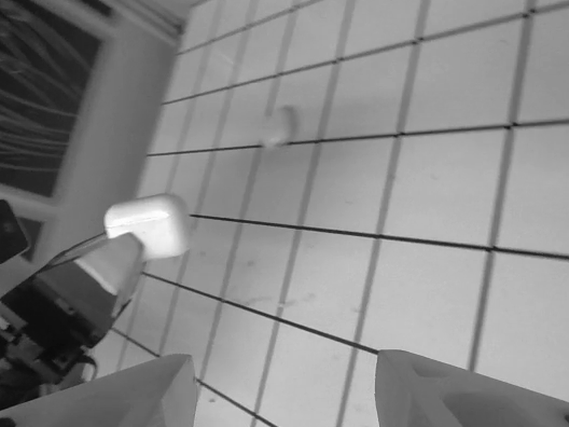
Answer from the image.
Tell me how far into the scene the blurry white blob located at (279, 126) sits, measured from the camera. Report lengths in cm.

52 cm

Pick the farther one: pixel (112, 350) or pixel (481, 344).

Pixel (112, 350)

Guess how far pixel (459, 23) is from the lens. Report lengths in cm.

40 cm

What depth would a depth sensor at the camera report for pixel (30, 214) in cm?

71 cm

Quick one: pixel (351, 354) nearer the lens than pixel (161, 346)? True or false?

True

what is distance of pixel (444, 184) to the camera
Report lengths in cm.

36 cm

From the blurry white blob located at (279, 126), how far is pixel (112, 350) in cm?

44 cm

